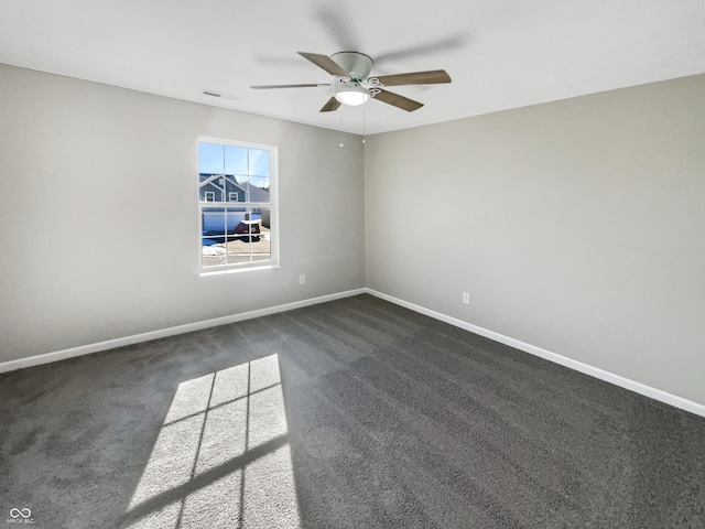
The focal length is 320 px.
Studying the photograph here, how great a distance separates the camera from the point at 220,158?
374cm

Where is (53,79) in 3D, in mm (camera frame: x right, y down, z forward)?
(-2505, -1545, 2666)

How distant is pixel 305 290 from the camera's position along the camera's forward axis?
4.52m

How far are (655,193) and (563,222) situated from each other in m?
0.64

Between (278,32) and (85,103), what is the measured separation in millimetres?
2092

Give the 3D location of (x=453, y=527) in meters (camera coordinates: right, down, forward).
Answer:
(0.46, 1.19, 1.44)

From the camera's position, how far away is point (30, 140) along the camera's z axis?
103 inches

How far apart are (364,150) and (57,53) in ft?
11.4

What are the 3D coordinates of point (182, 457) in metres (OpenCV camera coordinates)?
(-0.98, 1.11, 1.82)

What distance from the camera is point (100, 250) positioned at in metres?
2.99

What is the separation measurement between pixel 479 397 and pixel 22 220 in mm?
3969

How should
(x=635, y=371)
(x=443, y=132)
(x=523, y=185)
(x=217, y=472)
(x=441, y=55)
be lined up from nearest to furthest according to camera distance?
(x=217, y=472) < (x=441, y=55) < (x=635, y=371) < (x=523, y=185) < (x=443, y=132)

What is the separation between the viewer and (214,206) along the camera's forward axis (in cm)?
371

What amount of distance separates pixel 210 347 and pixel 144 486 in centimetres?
164

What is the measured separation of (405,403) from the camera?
2367 mm

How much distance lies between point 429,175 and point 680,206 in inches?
91.9

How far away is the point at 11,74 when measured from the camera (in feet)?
8.25

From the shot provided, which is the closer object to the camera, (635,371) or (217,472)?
(217,472)

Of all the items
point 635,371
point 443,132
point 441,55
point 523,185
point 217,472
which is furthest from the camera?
point 443,132

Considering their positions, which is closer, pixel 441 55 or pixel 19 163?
pixel 441 55

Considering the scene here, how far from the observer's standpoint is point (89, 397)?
2369mm

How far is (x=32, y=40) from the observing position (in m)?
2.12
